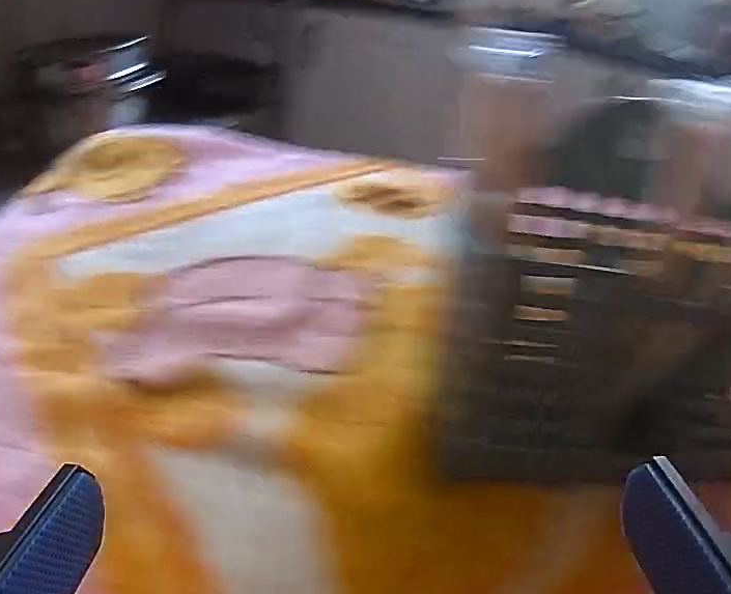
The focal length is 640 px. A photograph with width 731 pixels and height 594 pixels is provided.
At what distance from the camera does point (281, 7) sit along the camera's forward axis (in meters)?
1.52

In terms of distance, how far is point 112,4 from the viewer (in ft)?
4.52

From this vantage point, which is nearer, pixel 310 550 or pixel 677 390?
pixel 310 550

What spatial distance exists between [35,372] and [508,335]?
223 millimetres

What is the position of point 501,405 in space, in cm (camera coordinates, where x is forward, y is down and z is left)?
(24.6, 4.3, -5.4)

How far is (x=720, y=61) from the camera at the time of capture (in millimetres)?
1688

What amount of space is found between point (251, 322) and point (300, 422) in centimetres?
8.9

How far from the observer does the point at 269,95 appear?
158.2 centimetres

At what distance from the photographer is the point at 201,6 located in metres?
1.63

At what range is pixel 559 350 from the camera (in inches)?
9.23

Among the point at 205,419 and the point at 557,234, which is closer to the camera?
the point at 557,234

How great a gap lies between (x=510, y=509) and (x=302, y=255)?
25.1cm

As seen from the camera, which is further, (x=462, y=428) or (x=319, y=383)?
(x=319, y=383)

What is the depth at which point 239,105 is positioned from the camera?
148.3 centimetres

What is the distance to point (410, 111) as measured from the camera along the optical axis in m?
1.60

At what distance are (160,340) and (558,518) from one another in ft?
0.71

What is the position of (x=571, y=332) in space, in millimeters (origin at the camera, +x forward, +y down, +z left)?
(231, 13, -77)
